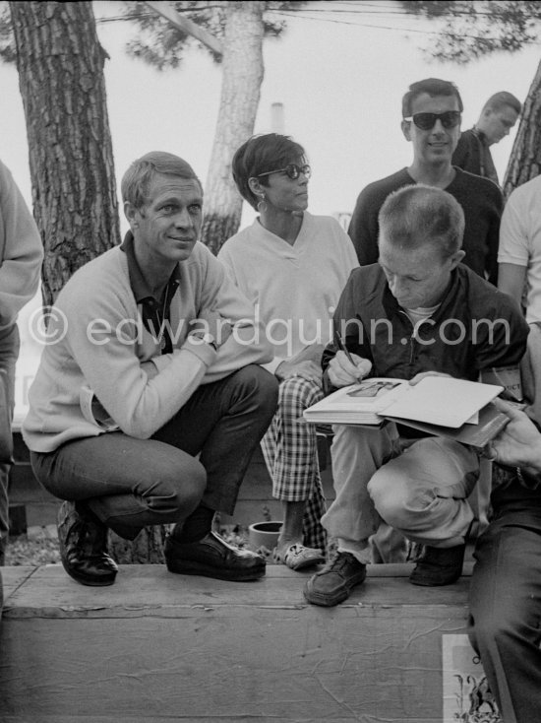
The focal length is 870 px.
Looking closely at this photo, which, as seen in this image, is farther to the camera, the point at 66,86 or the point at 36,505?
the point at 36,505

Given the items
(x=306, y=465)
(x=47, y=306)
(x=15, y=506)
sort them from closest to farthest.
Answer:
1. (x=306, y=465)
2. (x=47, y=306)
3. (x=15, y=506)

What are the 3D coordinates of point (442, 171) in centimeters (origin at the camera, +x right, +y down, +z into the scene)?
(71, -78, 357)

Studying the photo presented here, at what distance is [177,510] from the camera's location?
8.10ft

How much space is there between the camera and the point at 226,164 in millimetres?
5965

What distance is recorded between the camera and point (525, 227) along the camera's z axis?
322 cm

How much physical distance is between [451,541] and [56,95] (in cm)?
233

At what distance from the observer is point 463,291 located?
2.56 m

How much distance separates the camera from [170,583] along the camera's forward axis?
261 cm

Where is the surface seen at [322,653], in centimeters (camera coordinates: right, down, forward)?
(14, 81, 240)

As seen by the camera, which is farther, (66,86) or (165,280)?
(66,86)

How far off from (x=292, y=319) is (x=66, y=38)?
1.46 metres

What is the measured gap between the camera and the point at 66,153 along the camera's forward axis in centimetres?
349

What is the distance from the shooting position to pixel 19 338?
2801 millimetres

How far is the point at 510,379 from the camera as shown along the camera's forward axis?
2508 mm

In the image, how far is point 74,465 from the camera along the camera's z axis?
8.24ft

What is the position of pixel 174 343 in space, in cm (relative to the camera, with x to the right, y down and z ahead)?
(-30, -6, 273)

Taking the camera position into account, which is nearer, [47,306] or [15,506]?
[47,306]

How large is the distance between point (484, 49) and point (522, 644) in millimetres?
4199

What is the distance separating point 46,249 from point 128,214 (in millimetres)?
990

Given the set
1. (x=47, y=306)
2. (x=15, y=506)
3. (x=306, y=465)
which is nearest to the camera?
(x=306, y=465)

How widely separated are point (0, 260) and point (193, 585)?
119cm

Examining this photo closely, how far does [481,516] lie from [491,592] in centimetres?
77
